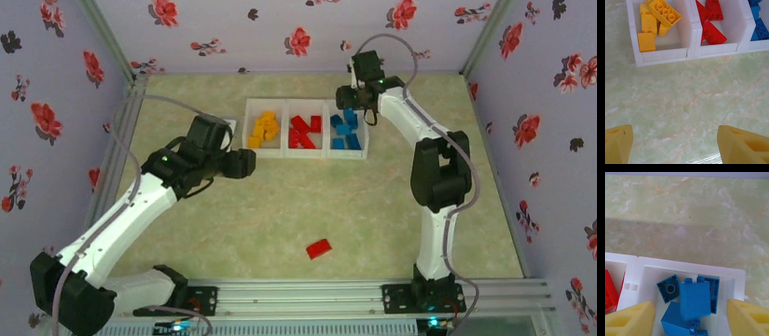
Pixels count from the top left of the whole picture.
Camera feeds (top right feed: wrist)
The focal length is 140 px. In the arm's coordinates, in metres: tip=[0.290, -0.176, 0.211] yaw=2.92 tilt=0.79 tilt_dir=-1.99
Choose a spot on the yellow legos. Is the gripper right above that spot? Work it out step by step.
Yellow legos: at (653, 22)
Where the gripper would land: (656, 119)
Error right in the picture ≈ -0.018 m
Error up in the picture ≈ 0.200 m
Picture right, in the arm's axes = (cos(yaw), sin(yaw)) = (cos(2.92), sin(2.92)) = (-0.976, 0.220)
Picture up, in the arm's axes = (-sin(yaw), cos(yaw)) = (-0.220, -0.976)
Move = error right * picture right + error up * picture up = -0.018 * (-0.976, 0.220) + 0.200 * (-0.220, -0.976) = (-0.026, -0.199) m
Goal = tip + move = (0.290, -0.176) + (-0.026, -0.199) = (0.264, -0.375) m
Distance to move = sqrt((-0.026)^2 + (-0.199)^2) = 0.201 m
Lined up (within 0.02 m)? 0.201 >= 0.02, so no
